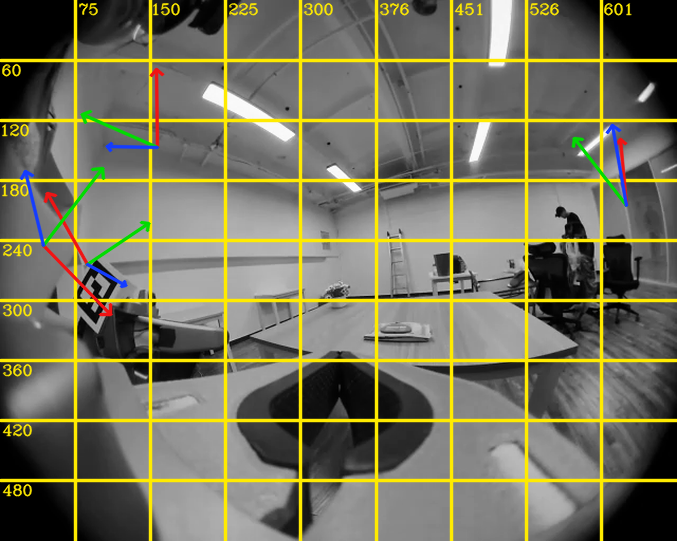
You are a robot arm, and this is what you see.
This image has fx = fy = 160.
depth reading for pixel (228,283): 2.3 m
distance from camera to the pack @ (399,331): 0.5 m
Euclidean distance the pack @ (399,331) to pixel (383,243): 4.3 m
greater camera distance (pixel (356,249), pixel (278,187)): pixel (356,249)
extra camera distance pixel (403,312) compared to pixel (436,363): 0.5 m
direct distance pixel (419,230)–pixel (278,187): 3.7 m
